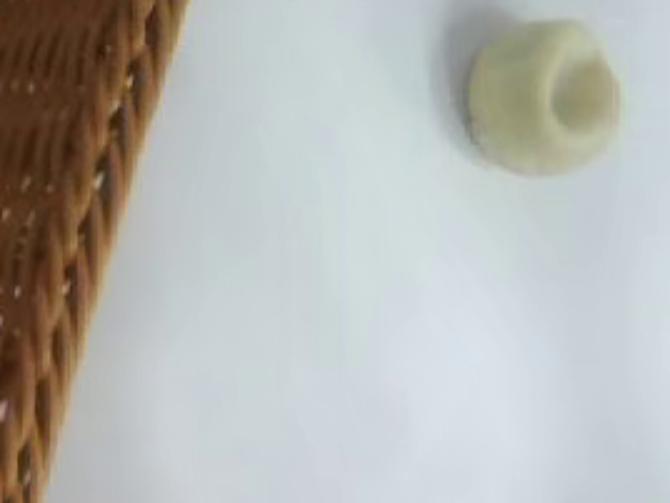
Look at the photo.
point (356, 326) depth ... 44 cm.
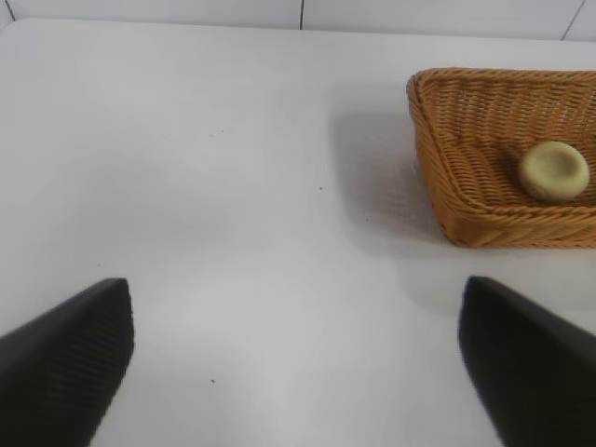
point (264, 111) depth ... 56 cm.
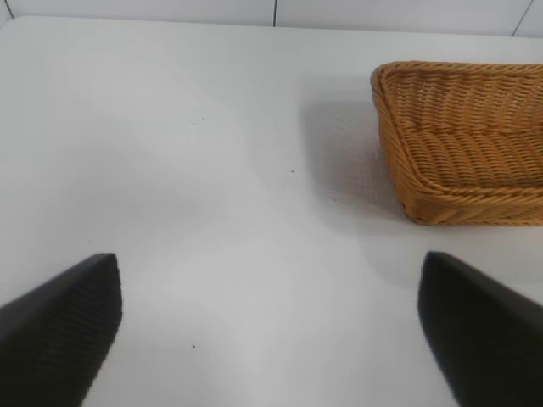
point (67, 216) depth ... 42 cm.
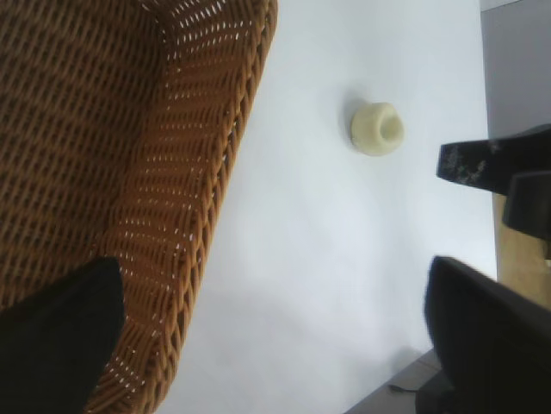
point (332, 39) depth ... 45 cm.
